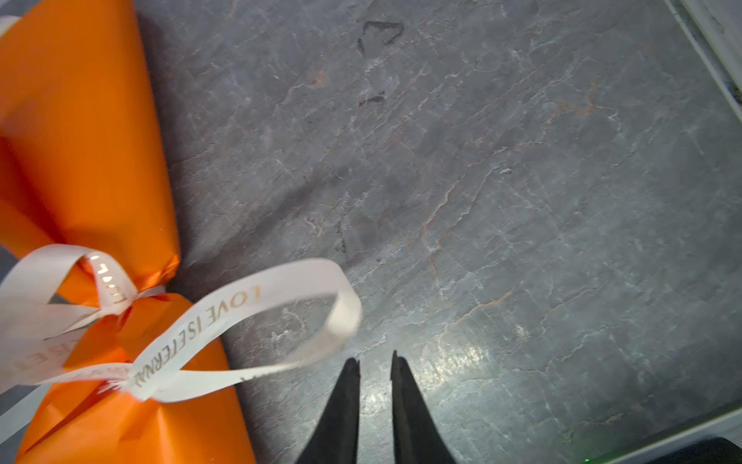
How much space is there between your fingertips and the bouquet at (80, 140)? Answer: About 0.298 m
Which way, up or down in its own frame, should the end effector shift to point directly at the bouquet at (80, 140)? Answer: Up
